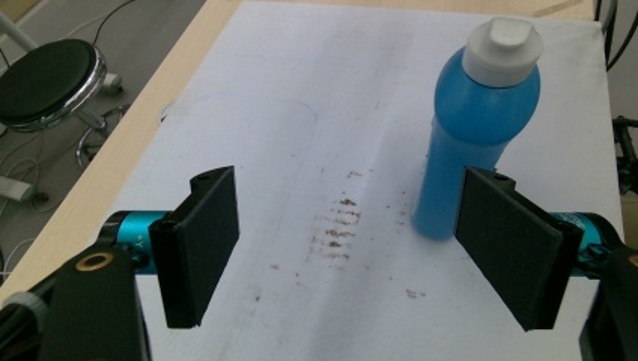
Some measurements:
Prompt: Tell which is farther away: the point at (223, 121) or the bottle at (474, 128).
Response: The point at (223, 121).

Prompt: Could you estimate how far the point at (71, 238) is from the camera?
Response: 38.2 centimetres.

Prompt: Camera-to-point at (417, 115) range?
Response: 37.2 centimetres.

Prompt: Can you estimate how far the bottle at (474, 128) is from the point at (71, 238)?
Response: 44.0 centimetres.

Prompt: what's the gap in depth from the point at (261, 20) to the point at (103, 18)
Response: 128.5 centimetres.

